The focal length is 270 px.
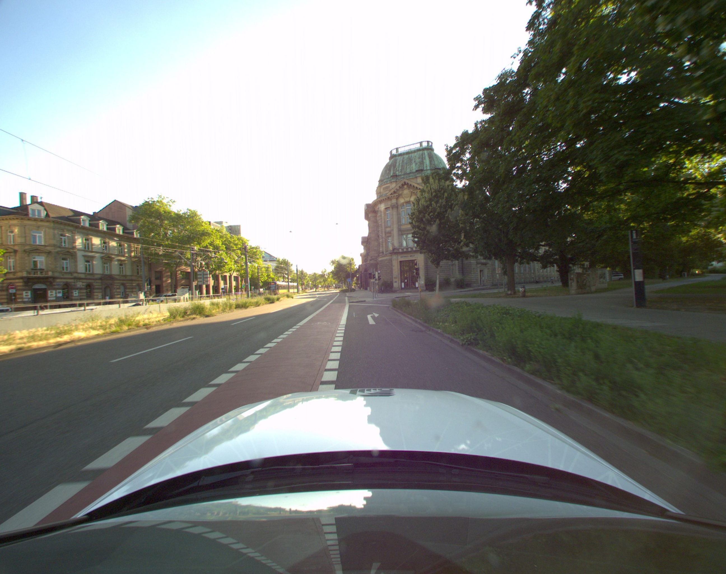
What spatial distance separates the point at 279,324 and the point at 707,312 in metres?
14.5

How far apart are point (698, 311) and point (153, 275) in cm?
8008

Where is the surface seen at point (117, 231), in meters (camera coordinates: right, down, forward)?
(-47.83, -10.24, 51.85)

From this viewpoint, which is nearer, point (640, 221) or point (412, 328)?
point (412, 328)

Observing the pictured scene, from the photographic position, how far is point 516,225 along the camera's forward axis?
12406mm

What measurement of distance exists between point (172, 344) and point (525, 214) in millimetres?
14521

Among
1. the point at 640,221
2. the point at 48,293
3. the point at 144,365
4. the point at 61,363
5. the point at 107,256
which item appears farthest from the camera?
the point at 107,256

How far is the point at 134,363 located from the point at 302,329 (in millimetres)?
5012

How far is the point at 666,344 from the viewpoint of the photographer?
4.31 m

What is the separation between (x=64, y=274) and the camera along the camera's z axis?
41207 mm

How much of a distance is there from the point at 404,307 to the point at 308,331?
7970 mm

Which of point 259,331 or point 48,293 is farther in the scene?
point 48,293

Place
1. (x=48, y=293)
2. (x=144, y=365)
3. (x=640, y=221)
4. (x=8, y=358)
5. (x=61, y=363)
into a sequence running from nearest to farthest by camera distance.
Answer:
(x=144, y=365) → (x=61, y=363) → (x=8, y=358) → (x=640, y=221) → (x=48, y=293)

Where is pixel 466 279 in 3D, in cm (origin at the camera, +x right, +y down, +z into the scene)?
(1823, -101, 5019)

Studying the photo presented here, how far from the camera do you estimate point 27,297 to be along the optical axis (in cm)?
3808

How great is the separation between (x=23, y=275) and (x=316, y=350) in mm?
56450

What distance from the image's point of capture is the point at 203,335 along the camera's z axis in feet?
30.5

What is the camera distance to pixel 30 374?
5.31 metres

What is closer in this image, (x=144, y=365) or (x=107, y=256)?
(x=144, y=365)

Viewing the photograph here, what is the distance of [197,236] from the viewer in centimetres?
5411

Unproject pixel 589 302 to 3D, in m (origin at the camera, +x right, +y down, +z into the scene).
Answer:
(10.35, 0.80, 12.72)

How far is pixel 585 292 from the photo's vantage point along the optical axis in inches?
729

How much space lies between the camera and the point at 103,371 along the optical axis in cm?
541
